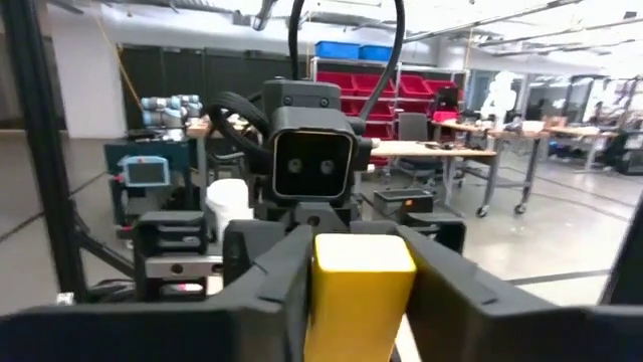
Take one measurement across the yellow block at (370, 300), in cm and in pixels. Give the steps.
Physical size ≈ 2.5 cm
Opposite edges: (313, 295), (406, 304)
Apparent size = sqrt((406 - 313)^2 + (304 - 295)^2) = 93 px
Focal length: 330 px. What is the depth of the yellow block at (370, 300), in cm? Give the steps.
Depth = focal length * physical size / apparent size = 330 * 2.5 / 93 = 8.9 cm
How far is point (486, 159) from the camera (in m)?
3.628
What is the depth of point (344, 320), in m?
0.087
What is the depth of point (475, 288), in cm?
6.6
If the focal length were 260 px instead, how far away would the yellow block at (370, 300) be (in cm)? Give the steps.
Depth = focal length * physical size / apparent size = 260 * 2.5 / 93 = 7.0 cm
